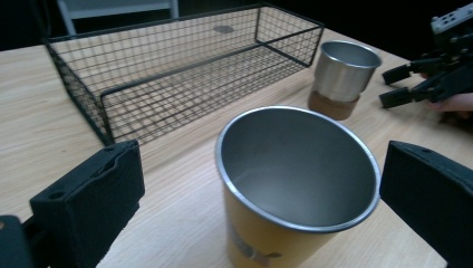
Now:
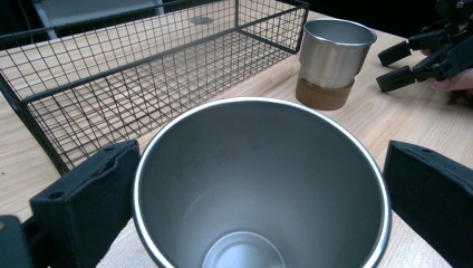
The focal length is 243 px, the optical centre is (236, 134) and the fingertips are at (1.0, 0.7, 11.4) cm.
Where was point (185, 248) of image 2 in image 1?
[230, 212]
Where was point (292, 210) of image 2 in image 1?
[309, 193]
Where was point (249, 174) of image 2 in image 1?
[278, 163]
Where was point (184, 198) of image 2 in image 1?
[232, 175]
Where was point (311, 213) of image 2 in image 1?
[324, 195]
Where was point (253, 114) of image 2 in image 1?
[284, 119]
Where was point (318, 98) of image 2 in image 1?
[328, 109]
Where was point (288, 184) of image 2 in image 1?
[307, 173]
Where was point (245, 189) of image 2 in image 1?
[273, 175]
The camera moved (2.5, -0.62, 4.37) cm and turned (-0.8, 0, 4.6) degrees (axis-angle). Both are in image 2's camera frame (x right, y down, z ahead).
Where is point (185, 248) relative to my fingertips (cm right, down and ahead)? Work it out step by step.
In image 1: (230, 212)
Lens distortion: small
Corrected for the turn = (230, 212) rotated by (0.8, 0, -4.6) degrees = (236, 209)
Parallax in x = 236 - 185 = 51 px
Pixels from centre = 236 - 236 = 0 px
Depth = (focal length · move right - pixels from centre · move ahead) / parallax = (243 · 2.5 - 0 · 4.37) / 51 = (607.5 - 0) / 51 = 607.5 / 51 = 11.9 cm
Right of the camera = (x - centre x) · depth / focal length = (185 - 236) · 11.9 / 243 = -2.5 cm
Down from the camera = (y - centre y) · depth / focal length = (248 - 134) · 11.9 / 243 = 5.6 cm
From the fingertips = (right, down, depth) - fingertips = (-2.5, 5.6, 11.9) - (1.0, 0.7, 11.4) = (-3.5, 4.9, 0.5) cm
Between the fingers? no
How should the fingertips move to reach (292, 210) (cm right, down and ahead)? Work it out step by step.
In image 1: (309, 193)
Lens distortion: small
Corrected for the turn = (309, 193) rotated by (0.8, 0, -4.6) degrees = (313, 183)
Parallax in y = 183 - 210 = -27 px
Pixels from centre = 183 - 134 = 49 px
Depth = (focal length · move down - pixels from centre · move ahead) / parallax = (243 · (-0.62) - 49 · 4.37) / (-27) = (-150.66 - 214.13) / (-27) = -364.79 / (-27) = 13.5 cm
Right of the camera = (x - centre x) · depth / focal length = (292 - 236) · 13.5 / 243 = 3.1 cm
Down from the camera = (y - centre y) · depth / focal length = (210 - 134) · 13.5 / 243 = 4.2 cm
From the fingertips = (right, down, depth) - fingertips = (3.1, 4.2, 13.5) - (1.0, 0.7, 11.4) = (2.1, 3.5, 2.1) cm
Between the fingers? no
